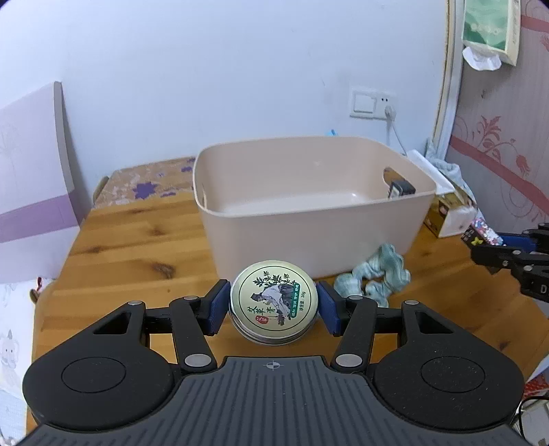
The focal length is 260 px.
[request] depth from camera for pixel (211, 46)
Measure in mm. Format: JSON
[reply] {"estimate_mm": 484}
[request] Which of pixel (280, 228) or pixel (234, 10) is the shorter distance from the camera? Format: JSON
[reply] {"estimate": "pixel (280, 228)"}
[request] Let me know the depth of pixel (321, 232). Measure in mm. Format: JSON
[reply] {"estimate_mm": 245}
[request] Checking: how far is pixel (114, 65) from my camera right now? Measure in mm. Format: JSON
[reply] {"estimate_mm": 434}
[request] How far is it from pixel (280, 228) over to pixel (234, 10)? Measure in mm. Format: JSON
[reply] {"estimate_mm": 558}
